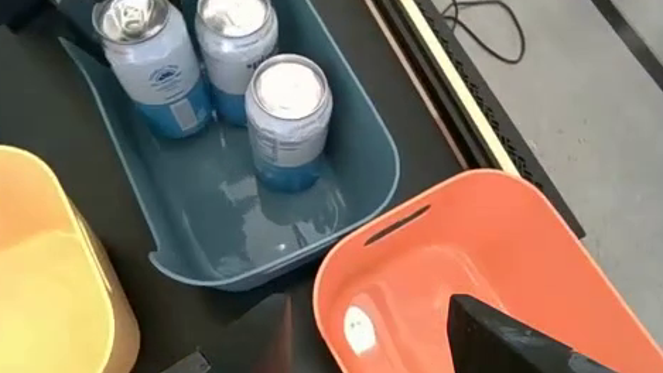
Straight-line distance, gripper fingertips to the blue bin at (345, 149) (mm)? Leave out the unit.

304

